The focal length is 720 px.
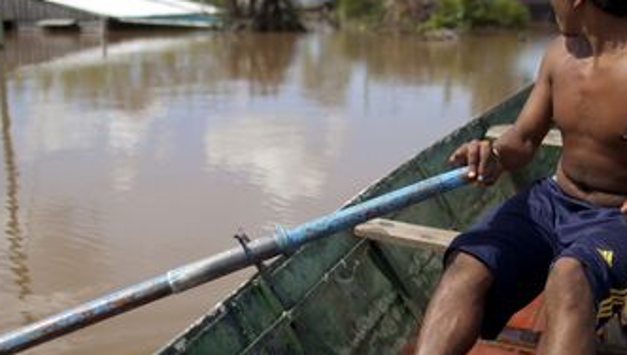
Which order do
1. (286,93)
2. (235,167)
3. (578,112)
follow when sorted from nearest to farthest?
1. (578,112)
2. (235,167)
3. (286,93)

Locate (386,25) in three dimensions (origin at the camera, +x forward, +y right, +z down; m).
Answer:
(39.51, 4.05, -8.48)

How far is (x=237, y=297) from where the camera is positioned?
8.20 ft

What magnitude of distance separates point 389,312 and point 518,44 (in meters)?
28.9

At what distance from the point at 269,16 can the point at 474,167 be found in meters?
36.6

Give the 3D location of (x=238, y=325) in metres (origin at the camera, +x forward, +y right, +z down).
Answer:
(2.48, -0.26, 0.51)

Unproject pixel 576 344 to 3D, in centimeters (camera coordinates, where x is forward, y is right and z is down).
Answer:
(212, 77, 49)

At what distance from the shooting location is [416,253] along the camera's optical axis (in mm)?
3657

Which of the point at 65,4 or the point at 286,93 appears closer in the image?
the point at 286,93

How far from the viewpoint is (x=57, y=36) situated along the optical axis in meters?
33.2

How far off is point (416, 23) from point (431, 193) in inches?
1428

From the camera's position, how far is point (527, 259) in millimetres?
2589

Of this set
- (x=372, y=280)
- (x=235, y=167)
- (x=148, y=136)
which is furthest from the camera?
(x=148, y=136)

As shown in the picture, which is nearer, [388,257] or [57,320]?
[57,320]

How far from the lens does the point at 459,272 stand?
8.15 ft

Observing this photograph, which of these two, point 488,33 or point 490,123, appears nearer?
point 490,123

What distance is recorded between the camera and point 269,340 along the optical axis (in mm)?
2547

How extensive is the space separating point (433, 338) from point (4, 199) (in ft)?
19.4

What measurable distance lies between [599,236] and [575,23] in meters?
0.85

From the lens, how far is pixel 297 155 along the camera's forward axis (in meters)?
8.97

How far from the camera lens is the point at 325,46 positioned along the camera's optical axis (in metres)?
29.5

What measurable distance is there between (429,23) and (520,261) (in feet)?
117

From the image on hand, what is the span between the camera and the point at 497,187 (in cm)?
501
